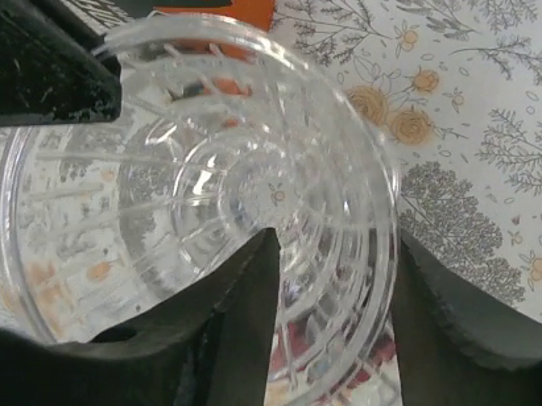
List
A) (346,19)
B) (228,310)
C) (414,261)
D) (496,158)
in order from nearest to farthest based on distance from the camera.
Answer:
(228,310), (414,261), (496,158), (346,19)

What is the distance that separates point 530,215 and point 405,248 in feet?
0.952

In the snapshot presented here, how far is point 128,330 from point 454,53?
375 millimetres

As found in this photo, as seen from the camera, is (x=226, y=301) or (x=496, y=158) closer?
(x=226, y=301)

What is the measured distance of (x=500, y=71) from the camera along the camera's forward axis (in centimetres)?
38.1

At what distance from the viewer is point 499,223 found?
0.372m

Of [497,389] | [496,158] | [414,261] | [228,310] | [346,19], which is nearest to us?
[497,389]

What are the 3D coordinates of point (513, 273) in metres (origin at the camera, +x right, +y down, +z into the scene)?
(0.180, 0.053, 0.367)

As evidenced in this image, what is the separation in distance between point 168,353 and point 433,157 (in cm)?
35.2

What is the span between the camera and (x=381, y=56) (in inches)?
15.77

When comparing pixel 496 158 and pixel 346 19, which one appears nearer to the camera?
pixel 496 158

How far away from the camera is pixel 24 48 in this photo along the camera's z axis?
119 mm

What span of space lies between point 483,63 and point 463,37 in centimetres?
2.7

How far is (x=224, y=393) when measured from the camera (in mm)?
83

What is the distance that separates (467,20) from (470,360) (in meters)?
0.394

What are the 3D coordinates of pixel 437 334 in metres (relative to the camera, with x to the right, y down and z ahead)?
(0.025, 0.020, 0.077)

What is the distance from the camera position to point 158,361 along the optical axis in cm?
5.7

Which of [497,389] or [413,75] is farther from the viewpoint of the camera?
[413,75]

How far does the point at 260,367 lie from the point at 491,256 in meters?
0.305

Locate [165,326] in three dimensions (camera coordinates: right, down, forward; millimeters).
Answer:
(-16, 19, 82)

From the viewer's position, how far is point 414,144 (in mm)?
390

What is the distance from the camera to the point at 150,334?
78mm

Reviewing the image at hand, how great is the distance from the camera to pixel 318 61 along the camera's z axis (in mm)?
410
